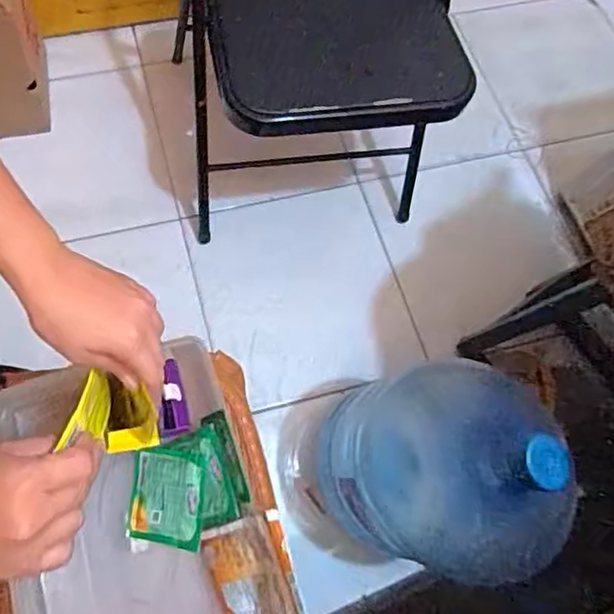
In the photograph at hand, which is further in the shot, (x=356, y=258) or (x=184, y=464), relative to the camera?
(x=356, y=258)

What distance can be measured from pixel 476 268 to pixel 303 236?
35.9 cm

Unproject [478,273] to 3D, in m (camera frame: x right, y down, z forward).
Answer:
(0.342, -0.085, 1.341)

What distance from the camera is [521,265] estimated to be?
4.369ft

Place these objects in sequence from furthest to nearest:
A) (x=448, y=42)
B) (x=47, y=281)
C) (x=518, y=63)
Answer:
(x=518, y=63)
(x=448, y=42)
(x=47, y=281)

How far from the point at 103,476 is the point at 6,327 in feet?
2.27

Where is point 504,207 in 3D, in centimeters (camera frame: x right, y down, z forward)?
(41.6, -22.7, 138.1)

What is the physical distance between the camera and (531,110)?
56.44 inches

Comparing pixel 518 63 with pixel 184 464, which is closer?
pixel 184 464

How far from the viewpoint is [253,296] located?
4.079 ft

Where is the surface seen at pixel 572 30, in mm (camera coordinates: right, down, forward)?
(656, -696, 1534)

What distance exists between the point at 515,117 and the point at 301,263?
60.9cm

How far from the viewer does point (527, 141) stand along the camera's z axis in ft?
4.65

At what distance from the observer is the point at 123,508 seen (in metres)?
0.57

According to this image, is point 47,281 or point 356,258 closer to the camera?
point 47,281

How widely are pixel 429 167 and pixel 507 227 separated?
7.86 inches

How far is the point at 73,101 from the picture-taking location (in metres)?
1.25

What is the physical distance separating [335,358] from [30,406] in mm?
773

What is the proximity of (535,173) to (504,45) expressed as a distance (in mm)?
336

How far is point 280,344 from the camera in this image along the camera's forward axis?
4.050ft

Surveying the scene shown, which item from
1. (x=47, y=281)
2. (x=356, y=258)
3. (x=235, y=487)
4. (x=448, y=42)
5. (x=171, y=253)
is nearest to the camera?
(x=47, y=281)

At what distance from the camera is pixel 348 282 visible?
131.6 centimetres

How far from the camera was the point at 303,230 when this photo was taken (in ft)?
4.27
